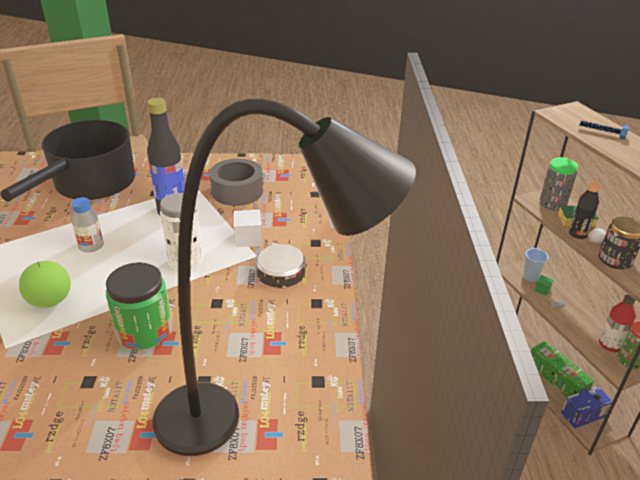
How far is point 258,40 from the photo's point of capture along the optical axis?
4295 mm

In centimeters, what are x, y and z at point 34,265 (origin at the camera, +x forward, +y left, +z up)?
(99.3, 45.1, -4.0)

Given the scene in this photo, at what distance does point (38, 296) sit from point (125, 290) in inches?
7.15

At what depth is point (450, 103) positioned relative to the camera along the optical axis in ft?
12.546

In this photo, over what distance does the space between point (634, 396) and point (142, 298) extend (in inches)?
70.57

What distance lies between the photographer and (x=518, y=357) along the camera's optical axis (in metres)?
0.637

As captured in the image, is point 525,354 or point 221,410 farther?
point 221,410

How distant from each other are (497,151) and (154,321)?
2.776 m

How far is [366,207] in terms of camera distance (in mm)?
579

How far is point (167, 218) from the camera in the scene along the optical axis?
102.6cm

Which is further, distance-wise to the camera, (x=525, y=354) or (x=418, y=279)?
(x=418, y=279)

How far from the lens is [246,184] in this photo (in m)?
1.236

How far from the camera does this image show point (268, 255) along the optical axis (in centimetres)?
108.0

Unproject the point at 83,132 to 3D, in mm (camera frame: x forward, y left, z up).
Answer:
(1348, 507, 230)

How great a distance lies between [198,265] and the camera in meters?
1.096

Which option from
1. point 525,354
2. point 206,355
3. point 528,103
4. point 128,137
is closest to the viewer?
point 525,354

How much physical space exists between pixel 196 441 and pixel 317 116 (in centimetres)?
301.3

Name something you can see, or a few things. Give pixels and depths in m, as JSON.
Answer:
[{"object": "bottle", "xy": [163, 154], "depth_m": 1.136}, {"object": "block", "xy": [247, 228], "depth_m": 1.129}]
